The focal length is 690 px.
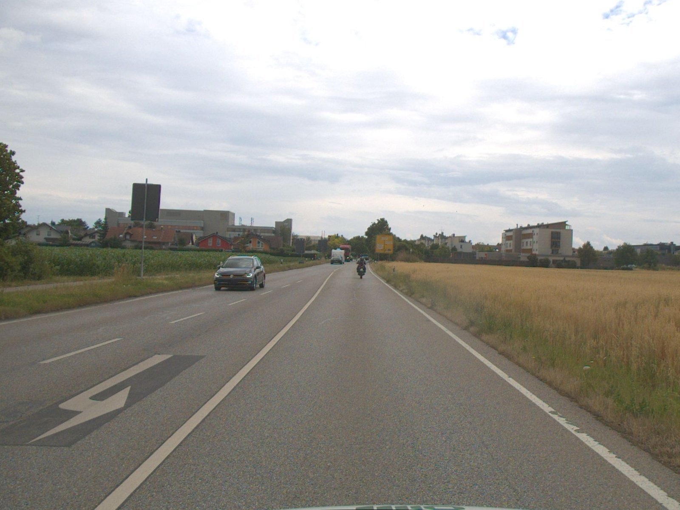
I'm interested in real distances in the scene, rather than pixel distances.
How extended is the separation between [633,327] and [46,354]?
9.27 m

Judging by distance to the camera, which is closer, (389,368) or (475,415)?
(475,415)

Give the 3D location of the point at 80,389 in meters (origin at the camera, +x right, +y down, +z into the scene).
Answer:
(-2.98, 1.47, 8.05)

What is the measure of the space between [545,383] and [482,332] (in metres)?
5.32

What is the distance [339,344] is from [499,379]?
4.00 metres

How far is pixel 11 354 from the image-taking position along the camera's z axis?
1085 cm

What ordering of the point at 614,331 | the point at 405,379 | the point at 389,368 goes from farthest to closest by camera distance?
1. the point at 614,331
2. the point at 389,368
3. the point at 405,379

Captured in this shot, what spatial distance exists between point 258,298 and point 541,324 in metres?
14.7

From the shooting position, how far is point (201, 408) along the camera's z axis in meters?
7.15

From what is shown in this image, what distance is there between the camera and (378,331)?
49.7 feet

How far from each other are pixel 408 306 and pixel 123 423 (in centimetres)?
1781

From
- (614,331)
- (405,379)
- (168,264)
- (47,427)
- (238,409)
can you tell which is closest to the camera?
(47,427)

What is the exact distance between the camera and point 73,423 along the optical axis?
20.8 ft

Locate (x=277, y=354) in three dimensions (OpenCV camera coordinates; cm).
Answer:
(-99, 152, 1102)

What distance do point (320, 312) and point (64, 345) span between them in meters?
9.20

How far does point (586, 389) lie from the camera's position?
25.7 feet

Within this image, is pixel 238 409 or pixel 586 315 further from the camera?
pixel 586 315

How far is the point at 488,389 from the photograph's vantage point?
27.6 ft

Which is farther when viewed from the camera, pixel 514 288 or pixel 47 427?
pixel 514 288

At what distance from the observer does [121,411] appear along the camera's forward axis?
6952mm

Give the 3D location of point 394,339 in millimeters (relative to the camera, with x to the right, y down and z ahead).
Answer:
(1078, 1587, 13524)

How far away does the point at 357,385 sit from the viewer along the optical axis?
8.50 meters

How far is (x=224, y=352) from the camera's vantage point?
11.3m
